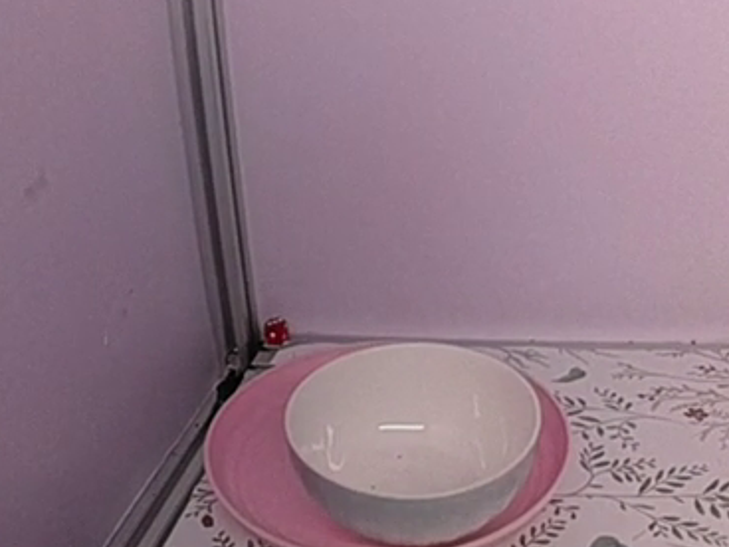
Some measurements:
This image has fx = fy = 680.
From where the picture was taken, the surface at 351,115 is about 18.8 inches away.
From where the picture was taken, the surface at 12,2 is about 11.1 inches away.
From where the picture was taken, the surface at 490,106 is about 18.0 inches away.
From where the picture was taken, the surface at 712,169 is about 17.5 inches away.
